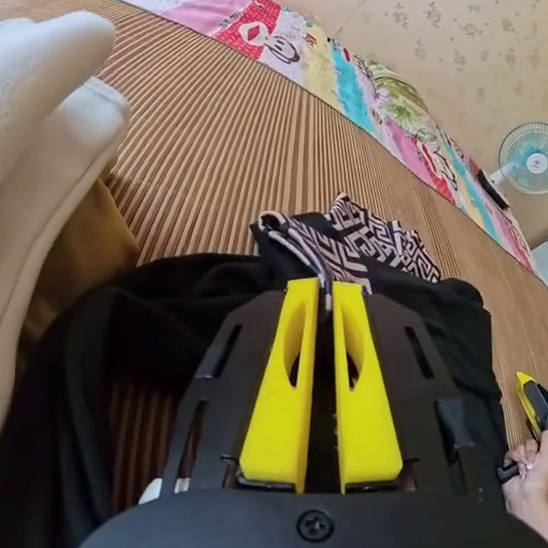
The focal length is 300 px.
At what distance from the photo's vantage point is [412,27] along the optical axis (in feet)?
3.300

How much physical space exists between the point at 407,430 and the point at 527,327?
0.927m

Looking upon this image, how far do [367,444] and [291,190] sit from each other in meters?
0.372

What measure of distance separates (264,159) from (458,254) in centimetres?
51.2

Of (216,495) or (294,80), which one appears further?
(294,80)

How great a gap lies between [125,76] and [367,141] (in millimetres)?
533

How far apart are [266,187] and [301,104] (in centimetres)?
31.3

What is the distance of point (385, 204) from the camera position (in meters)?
0.542

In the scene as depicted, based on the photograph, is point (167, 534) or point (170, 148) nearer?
point (167, 534)

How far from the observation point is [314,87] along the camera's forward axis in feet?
2.198

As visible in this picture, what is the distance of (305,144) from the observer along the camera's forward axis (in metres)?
0.488

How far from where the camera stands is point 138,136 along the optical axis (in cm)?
30.7

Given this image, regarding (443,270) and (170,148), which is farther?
(443,270)

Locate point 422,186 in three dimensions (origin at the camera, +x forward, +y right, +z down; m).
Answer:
(0.738, 0.392, -0.242)

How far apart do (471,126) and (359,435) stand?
1.809 metres

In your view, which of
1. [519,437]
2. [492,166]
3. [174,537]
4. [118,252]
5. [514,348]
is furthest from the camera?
[492,166]

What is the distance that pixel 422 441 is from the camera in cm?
5.9

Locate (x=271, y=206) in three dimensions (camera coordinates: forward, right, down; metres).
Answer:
(0.363, -0.004, -0.081)

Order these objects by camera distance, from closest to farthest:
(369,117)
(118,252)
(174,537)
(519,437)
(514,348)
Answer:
(174,537)
(118,252)
(519,437)
(514,348)
(369,117)

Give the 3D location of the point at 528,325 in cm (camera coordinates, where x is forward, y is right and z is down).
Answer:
(68.6, 74.7, 14.9)

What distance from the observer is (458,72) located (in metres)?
1.109

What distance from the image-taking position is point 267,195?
1.215ft

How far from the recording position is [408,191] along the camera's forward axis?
0.651 metres
